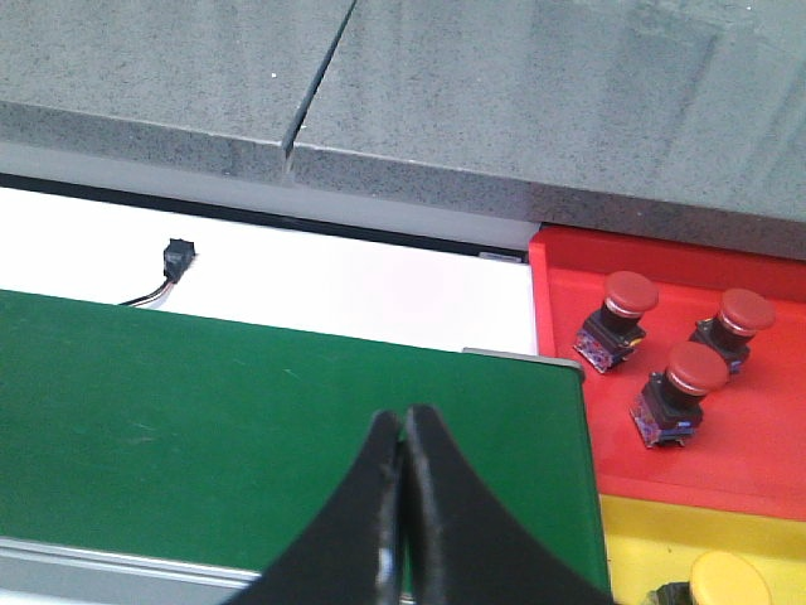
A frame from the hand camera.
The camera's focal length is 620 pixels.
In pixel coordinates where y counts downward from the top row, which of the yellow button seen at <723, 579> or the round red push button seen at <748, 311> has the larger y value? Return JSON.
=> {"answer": "the yellow button"}
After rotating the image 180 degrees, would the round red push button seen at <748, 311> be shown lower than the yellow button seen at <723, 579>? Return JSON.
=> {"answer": "yes"}
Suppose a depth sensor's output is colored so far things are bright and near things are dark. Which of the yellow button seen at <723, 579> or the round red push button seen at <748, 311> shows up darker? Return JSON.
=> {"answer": "the yellow button"}
